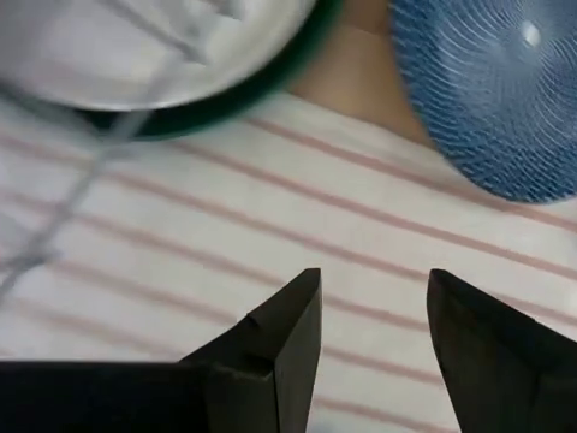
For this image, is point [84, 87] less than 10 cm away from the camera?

No

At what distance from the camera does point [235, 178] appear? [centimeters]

25.4 cm

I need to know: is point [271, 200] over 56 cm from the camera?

No

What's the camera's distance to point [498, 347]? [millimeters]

63 mm

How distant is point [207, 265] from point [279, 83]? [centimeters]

11.9 cm

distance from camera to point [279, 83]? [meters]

0.228 m

